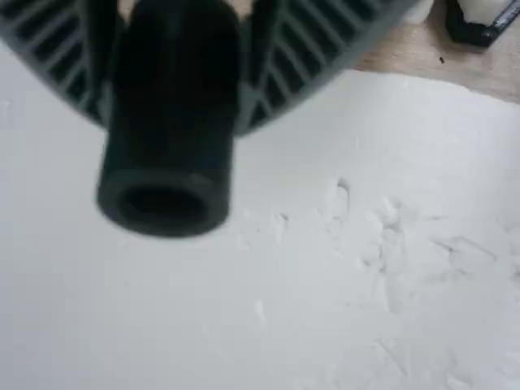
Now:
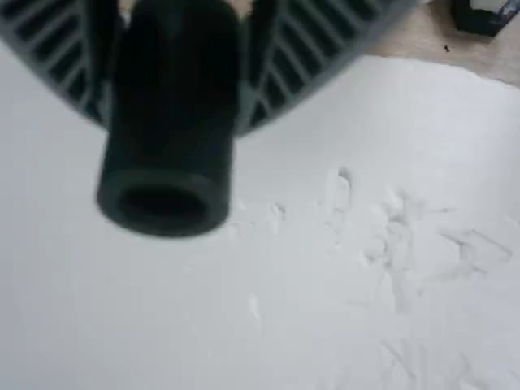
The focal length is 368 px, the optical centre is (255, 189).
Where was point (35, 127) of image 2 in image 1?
[50, 134]
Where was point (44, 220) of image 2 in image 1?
[56, 220]
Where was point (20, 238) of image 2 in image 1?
[34, 237]
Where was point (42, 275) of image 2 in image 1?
[53, 273]
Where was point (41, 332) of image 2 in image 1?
[51, 328]
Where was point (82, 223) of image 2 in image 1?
[92, 223]
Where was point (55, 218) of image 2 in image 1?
[67, 218]
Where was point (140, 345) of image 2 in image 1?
[145, 340]
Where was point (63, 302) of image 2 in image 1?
[73, 299]
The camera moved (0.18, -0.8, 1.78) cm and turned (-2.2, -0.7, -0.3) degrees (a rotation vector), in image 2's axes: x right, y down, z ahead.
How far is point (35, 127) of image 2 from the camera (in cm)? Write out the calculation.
In image 1: (50, 134)
Lens distortion: small
Corrected for the turn = (50, 134) rotated by (2.2, 0.7, 0.3) degrees = (55, 119)
Shift in x = 55 - 35 = 20 px
Pixels from centre = 55 - 255 = -200 px
Depth = (focal length * move right - pixels from centre * move ahead) / shift = (368 * 0.18 - (-200) * 1.78) / 20 = (66.24 - (-356)) / 20 = 422.24 / 20 = 21.1 cm
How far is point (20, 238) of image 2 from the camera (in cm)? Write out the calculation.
In image 1: (34, 237)
Lens distortion: small
Corrected for the turn = (34, 237) rotated by (2.2, 0.7, 0.3) degrees = (41, 221)
Shift in x = 41 - 20 = 21 px
Pixels from centre = 41 - 255 = -214 px
Depth = (focal length * move right - pixels from centre * move ahead) / shift = (368 * 0.18 - (-214) * 1.78) / 21 = (66.24 - (-380.92)) / 21 = 447.16 / 21 = 21.3 cm
